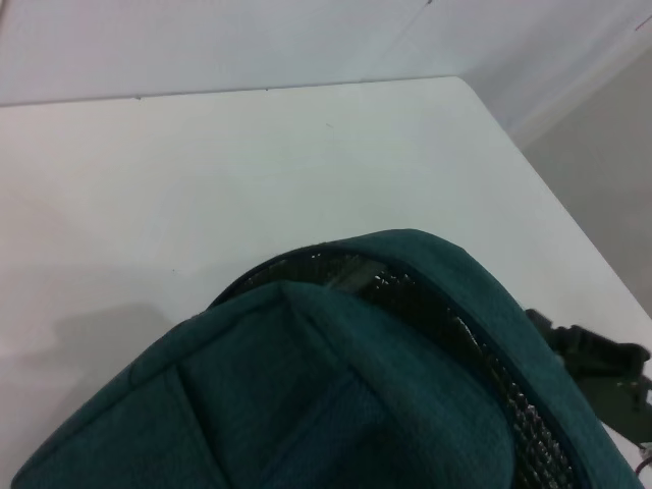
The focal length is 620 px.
the point at (575, 106) depth value (millimetres): 1506
nearest to cam (the point at (206, 175)|the point at (448, 187)): point at (206, 175)
depth to the point at (88, 267) (millimetres): 354
